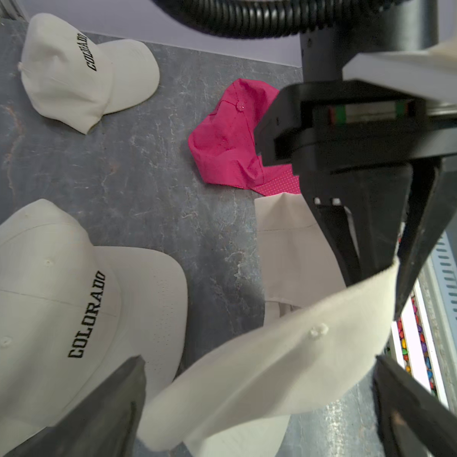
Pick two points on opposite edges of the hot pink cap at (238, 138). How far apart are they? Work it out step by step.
Real size ≈ 15.5 cm
Edges: (227, 88), (249, 188)
Size in pixels = √((249 - 227)² + (188 - 88)²) = 102 px
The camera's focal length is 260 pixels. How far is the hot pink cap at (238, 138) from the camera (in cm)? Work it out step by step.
Distance from the camera = focal length · real size / size in pixels = 260 · 15.5 / 102 = 39.5 cm
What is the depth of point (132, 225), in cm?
35.9
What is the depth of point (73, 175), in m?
0.381
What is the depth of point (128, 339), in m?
0.294
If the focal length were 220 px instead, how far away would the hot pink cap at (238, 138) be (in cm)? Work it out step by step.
Distance from the camera = focal length · real size / size in pixels = 220 · 15.5 / 102 = 33.4 cm
